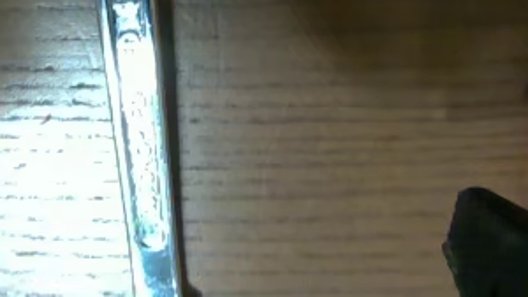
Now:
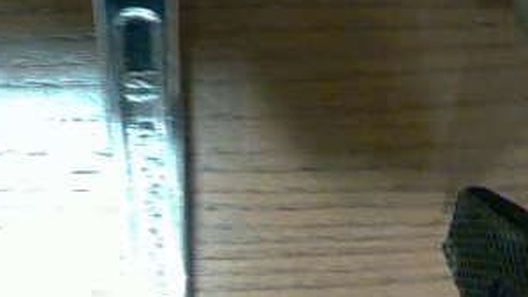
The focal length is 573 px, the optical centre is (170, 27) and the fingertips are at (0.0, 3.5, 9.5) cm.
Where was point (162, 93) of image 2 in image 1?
[144, 8]
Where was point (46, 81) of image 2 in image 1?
[52, 5]
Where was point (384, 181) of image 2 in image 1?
[346, 98]
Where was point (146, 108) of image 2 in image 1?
[131, 20]
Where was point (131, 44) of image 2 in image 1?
out of view
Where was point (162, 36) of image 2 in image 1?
out of view
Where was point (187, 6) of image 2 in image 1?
out of view
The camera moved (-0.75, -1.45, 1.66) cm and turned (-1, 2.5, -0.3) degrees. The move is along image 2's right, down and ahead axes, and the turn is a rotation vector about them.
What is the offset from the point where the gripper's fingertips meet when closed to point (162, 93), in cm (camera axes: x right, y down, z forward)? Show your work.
In image 1: (144, 8)
Lens distortion: small
With the camera's turn undone = (144, 8) rotated by (1, -2.5, 0.3) degrees = (119, -2)
Parallax in y = -2 − 93 = -95 px
Pixels from centre = -2 − 27 = -29 px
Depth = (focal length × move down − pixels from centre × move ahead) / parallax = (573 × (-1.45) − (-29) × 1.66) / (-95) = (-830.85 − (-48.14)) / (-95) = -782.71 / (-95) = 8.2 cm
Right of the camera = (x − centre x) × depth / focal length = (162 − 170) × 8.2 / 573 = -0.1 cm
Down from the camera = (y − centre y) × depth / focal length = (93 − 27) × 8.2 / 573 = 0.9 cm
Offset = (right, down, depth) − fingertips = (-0.1, 0.9, 8.2) − (0.0, 3.5, 9.5) = (-0.1, -2.6, -1.3) cm
Between the fingers? no
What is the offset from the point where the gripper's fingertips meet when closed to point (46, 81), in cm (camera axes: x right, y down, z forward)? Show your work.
In image 1: (52, 5)
Lens distortion: small
With the camera's turn undone = (52, 5) rotated by (1, -2.5, 0.3) degrees = (26, -6)
Parallax in y = -6 − 81 = -87 px
Pixels from centre = -6 − 27 = -33 px
Depth = (focal length × move down − pixels from centre × move ahead) / parallax = (573 × (-1.45) − (-33) × 1.66) / (-87) = (-830.85 − (-54.78)) / (-87) = -776.07 / (-87) = 8.9 cm
Right of the camera = (x − centre x) × depth / focal length = (46 − 170) × 8.9 / 573 = -1.9 cm
Down from the camera = (y − centre y) × depth / focal length = (81 − 27) × 8.9 / 573 = 0.8 cm
Offset = (right, down, depth) − fingertips = (-1.9, 0.8, 8.9) − (0.0, 3.5, 9.5) = (-1.9, -2.7, -0.6) cm
Between the fingers? no
